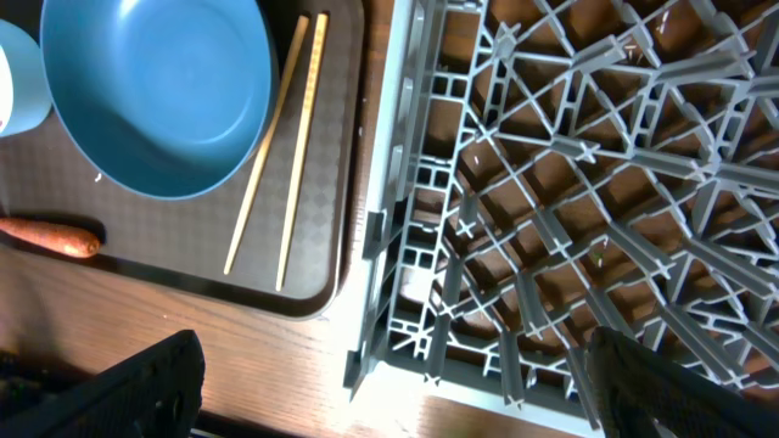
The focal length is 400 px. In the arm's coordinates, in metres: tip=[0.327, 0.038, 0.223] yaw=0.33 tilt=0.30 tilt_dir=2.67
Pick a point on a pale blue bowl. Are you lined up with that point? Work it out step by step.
Pale blue bowl: pixel (161, 67)
Where the gripper would land: (447, 201)
Gap right in the image ≈ -0.251 m
Gap up in the image ≈ 0.108 m
Image right, in the arm's axes = (cos(yaw), sin(yaw)) = (cos(0.33), sin(0.33)) = (0.946, 0.324)
Image up, in the arm's axes = (-sin(yaw), cos(yaw)) = (-0.324, 0.946)
Move = gap right · image right + gap up · image up = -0.251 · (0.946, 0.324) + 0.108 · (-0.324, 0.946) = (-0.272, 0.021) m
Goal = tip + move = (0.327, 0.038) + (-0.272, 0.021) = (0.055, 0.059) m
Distance to move = √((-0.272)² + 0.021²) = 0.273 m
Lined up (within 0.02 m)? 0.273 ≥ 0.02, so no
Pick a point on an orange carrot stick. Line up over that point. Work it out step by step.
Orange carrot stick: pixel (71, 241)
Where the gripper would land: (447, 201)
Gap right in the image ≈ -0.366 m
Gap up in the image ≈ -0.053 m
Image right, in the arm's axes = (cos(yaw), sin(yaw)) = (cos(0.33), sin(0.33)) = (0.946, 0.324)
Image up, in the arm's axes = (-sin(yaw), cos(yaw)) = (-0.324, 0.946)
Move = gap right · image right + gap up · image up = -0.366 · (0.946, 0.324) + (-0.053) · (-0.324, 0.946) = (-0.329, -0.169) m
Goal = tip + move = (0.327, 0.038) + (-0.329, -0.169) = (-0.002, -0.131) m
Distance to move = √((-0.329)² + (-0.169)²) = 0.370 m
Lined up already (within 0.02 m)? 0.370 ≥ 0.02, so no
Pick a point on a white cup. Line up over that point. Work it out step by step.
White cup: pixel (26, 101)
Where the gripper would land: (447, 201)
Gap right in the image ≈ -0.367 m
Gap up in the image ≈ 0.078 m
Image right, in the arm's axes = (cos(yaw), sin(yaw)) = (cos(0.33), sin(0.33)) = (0.946, 0.324)
Image up, in the arm's axes = (-sin(yaw), cos(yaw)) = (-0.324, 0.946)
Move = gap right · image right + gap up · image up = -0.367 · (0.946, 0.324) + 0.078 · (-0.324, 0.946) = (-0.372, -0.045) m
Goal = tip + move = (0.327, 0.038) + (-0.372, -0.045) = (-0.045, -0.007) m
Distance to move = √((-0.372)² + (-0.045)²) = 0.375 m
Lined up already (within 0.02 m)? 0.375 ≥ 0.02, so no
